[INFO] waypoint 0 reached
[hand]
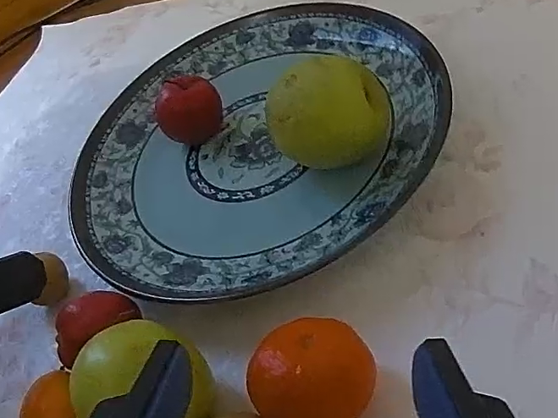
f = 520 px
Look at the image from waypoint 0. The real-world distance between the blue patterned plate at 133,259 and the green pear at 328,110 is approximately 9.8cm.
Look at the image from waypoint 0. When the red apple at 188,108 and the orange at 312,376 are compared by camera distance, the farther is the red apple.
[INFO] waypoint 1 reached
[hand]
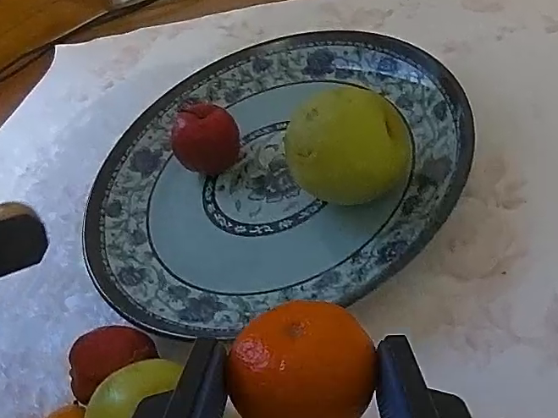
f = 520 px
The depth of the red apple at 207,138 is 22.5cm.
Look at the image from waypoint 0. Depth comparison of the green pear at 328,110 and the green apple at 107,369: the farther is the green pear.
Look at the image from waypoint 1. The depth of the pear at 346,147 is 17.7cm.
